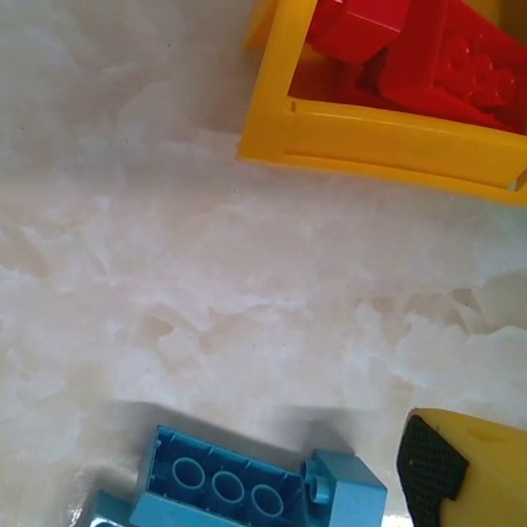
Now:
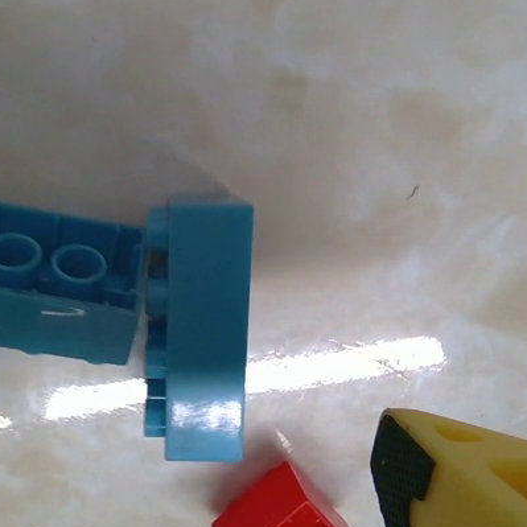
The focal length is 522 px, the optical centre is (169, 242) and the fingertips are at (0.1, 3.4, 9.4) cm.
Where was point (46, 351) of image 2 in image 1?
out of view
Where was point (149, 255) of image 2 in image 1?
[310, 501]
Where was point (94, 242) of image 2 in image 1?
[273, 484]
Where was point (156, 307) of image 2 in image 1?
out of view
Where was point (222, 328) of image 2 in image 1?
out of view
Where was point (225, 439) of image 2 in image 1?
out of view
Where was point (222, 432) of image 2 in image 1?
out of view
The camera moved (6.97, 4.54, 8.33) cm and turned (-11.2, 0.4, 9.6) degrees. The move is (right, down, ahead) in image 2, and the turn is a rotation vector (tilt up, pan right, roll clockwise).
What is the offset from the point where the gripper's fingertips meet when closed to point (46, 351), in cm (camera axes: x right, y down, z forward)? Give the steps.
Match in image 1: out of view, so can't triangulate
Depth by eye ≈ 12.3 cm
Right of the camera = (x - centre x) * depth / focal length = (46 - 169) * 12.3 / 522 = -2.9 cm
Down from the camera = (y - centre y) * depth / focal length = (351 - 242) * 12.3 / 522 = 2.6 cm
From the fingertips = (right, down, depth) - fingertips = (-2.9, 2.6, 12.3) - (0.1, 3.4, 9.4) = (-3.0, -0.8, 2.9) cm
Would the fingertips close on that exact spot? no
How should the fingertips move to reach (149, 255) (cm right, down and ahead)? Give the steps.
Match in image 1: (310, 501)
Lens distortion: small
With the camera's turn undone = (310, 501) rotated by (11.2, -0.4, -9.6) degrees = (327, 360)
Disparity in x = 327 - 149 = 178 px
Pixels from centre = 327 - 169 = 158 px
Depth = (focal length * move right - pixels from centre * move ahead) / disparity = (522 * 6.97 - 158 * 8.33) / 178 = (3638.34 - 1316.14) / 178 = 2322.2 / 178 = 13.0 cm
Right of the camera = (x - centre x) * depth / focal length = (149 - 169) * 13.0 / 522 = -0.5 cm
Down from the camera = (y - centre y) * depth / focal length = (255 - 242) * 13.0 / 522 = 0.3 cm
From the fingertips = (right, down, depth) - fingertips = (-0.5, 0.3, 13.0) - (0.1, 3.4, 9.4) = (-0.6, -3.1, 3.6) cm
Would the fingertips close on that exact spot? no
